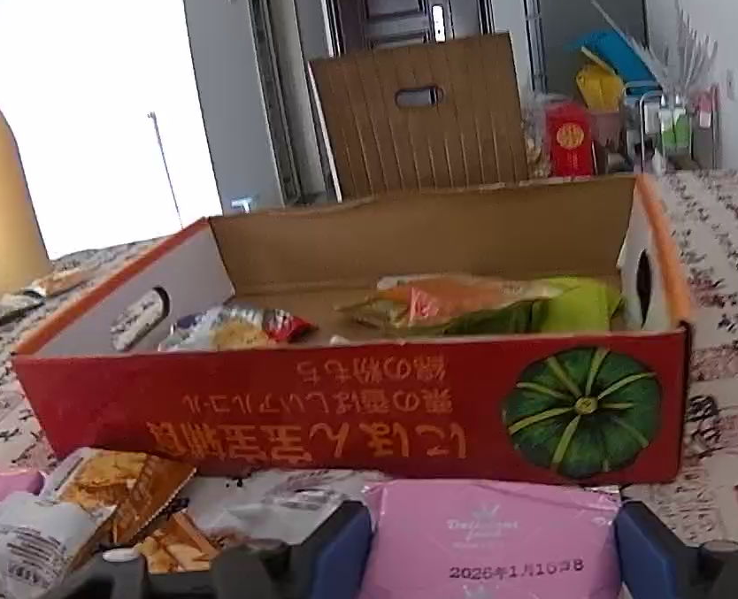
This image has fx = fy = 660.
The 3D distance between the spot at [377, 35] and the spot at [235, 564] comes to 4.80 metres.
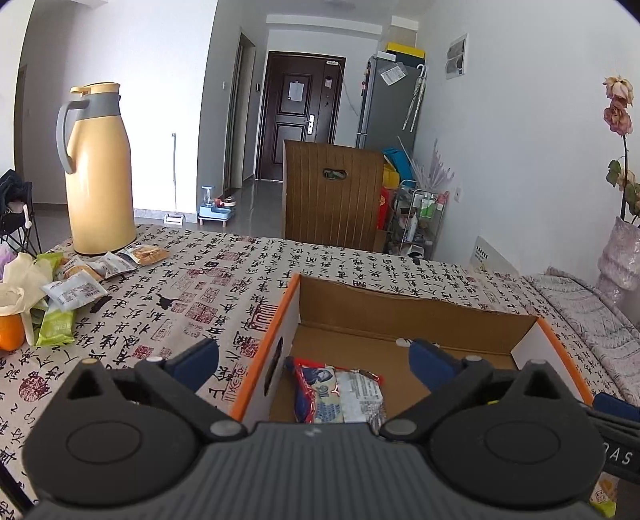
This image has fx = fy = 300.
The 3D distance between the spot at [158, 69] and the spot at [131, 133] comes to 0.65 metres.
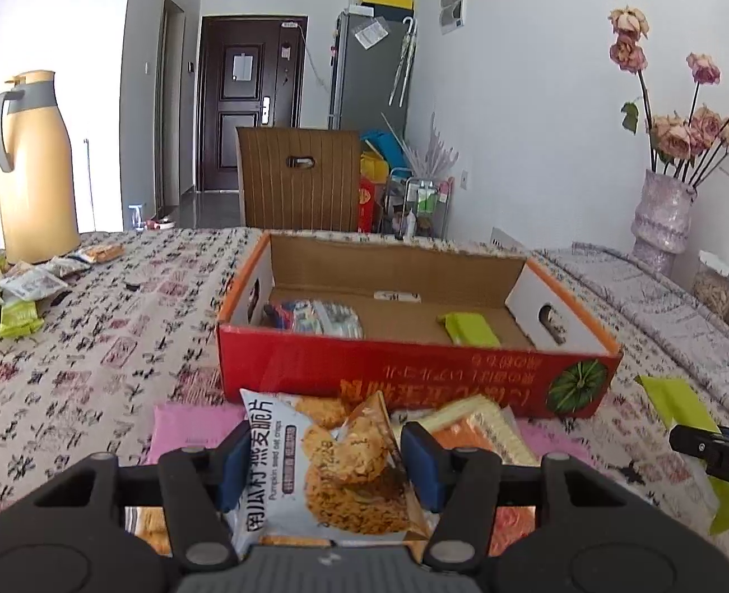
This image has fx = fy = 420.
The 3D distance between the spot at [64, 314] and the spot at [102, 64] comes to 2.51 metres.
